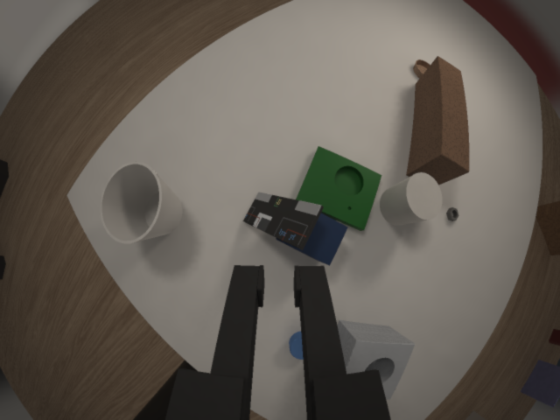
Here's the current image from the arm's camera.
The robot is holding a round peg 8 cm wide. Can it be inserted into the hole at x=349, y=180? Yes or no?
no
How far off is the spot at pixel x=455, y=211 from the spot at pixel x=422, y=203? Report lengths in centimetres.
approx. 14 cm
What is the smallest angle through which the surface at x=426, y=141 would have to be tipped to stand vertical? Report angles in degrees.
approx. 0 deg
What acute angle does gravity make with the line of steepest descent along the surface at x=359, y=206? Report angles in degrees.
approx. 90 deg
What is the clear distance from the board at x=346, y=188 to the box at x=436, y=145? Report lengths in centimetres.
approx. 5 cm
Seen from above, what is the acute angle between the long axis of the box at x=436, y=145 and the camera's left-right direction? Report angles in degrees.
approx. 70 deg
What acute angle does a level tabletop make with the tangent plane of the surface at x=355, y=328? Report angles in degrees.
approx. 90 deg
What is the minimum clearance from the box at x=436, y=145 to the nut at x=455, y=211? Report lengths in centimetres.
approx. 5 cm
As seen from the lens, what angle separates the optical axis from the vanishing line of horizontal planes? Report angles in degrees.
approx. 81 deg
